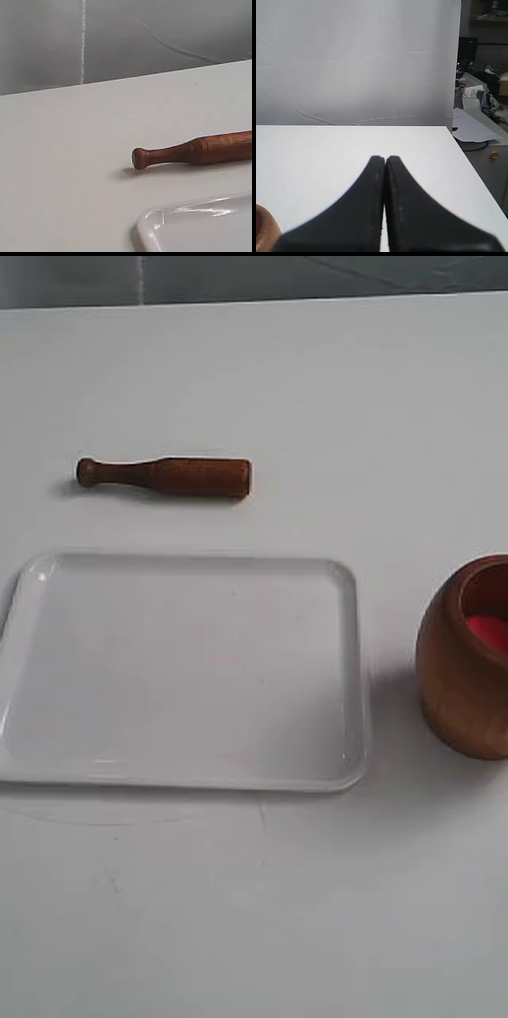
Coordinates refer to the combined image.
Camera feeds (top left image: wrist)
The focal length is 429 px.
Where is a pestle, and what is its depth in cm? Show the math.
Location: (199, 149)
Edges: (196, 138), (200, 166)
Apparent size = √((200 − 196)² + (166 − 138)²) = 28 px
Physical size ≈ 2.8 cm
Distance = focal length × physical size / apparent size = 429 × 2.8 / 28 = 42.9 cm
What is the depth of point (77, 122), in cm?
55.7
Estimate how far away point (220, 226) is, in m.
0.38
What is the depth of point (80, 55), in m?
0.66
